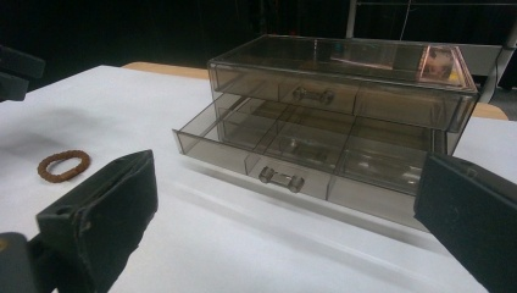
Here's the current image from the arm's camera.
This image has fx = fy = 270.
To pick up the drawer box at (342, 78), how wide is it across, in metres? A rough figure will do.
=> 0.23 m
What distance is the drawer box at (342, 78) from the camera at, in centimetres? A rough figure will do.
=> 22 cm
